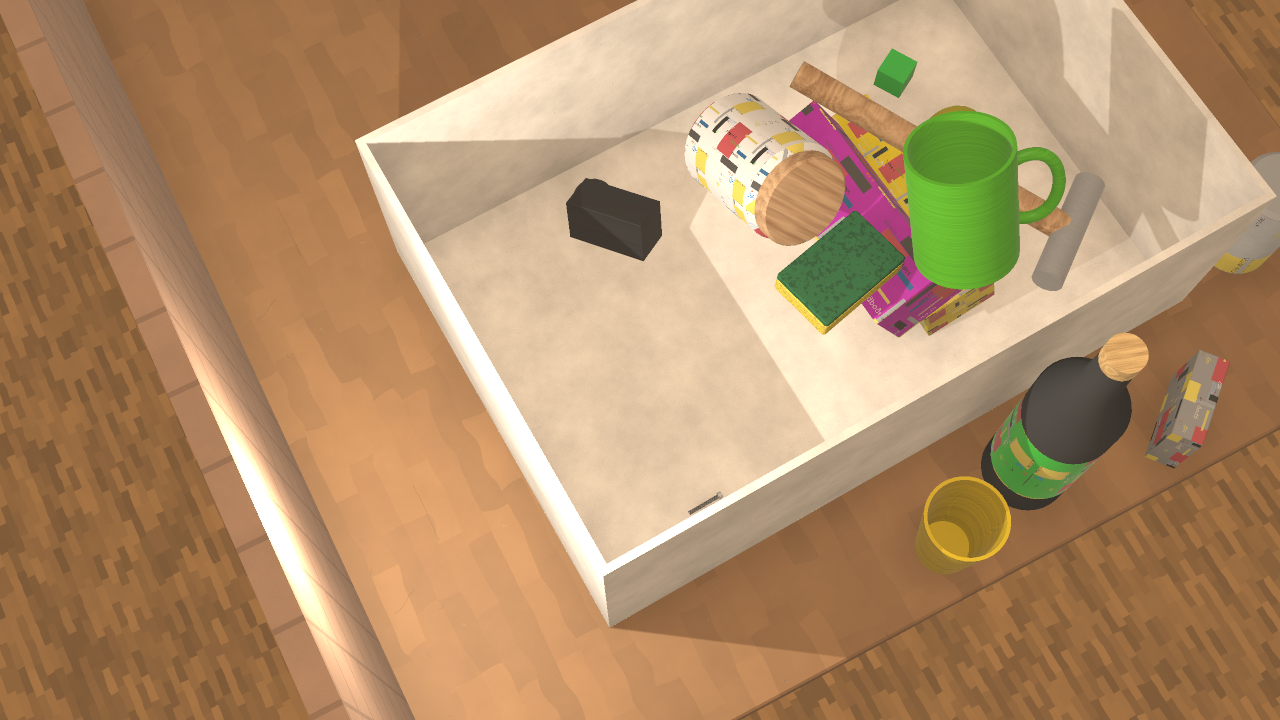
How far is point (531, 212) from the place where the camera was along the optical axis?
4.647ft

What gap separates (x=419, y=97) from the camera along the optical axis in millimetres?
1460

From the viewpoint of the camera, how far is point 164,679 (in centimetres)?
218.7

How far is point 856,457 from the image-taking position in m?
1.205

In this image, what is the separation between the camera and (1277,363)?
1369 millimetres

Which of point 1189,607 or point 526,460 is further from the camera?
point 1189,607

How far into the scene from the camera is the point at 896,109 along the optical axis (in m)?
1.451

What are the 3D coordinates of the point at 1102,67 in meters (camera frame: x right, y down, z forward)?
(0.397, -0.251, 1.306)

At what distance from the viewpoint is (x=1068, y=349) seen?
129.1cm

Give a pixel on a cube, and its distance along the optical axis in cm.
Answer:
(895, 73), 143.3 cm

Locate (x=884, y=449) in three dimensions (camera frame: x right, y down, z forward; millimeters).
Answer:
(200, 73, 1242)

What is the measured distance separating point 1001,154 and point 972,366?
16.9cm

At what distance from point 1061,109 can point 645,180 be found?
1.278ft

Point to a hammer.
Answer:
(895,133)

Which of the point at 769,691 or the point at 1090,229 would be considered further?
the point at 1090,229

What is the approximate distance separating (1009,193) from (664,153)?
1.306ft

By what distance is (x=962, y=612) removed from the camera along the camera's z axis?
7.271 feet

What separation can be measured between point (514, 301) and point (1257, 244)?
2.162ft

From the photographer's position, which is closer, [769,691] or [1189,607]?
[769,691]
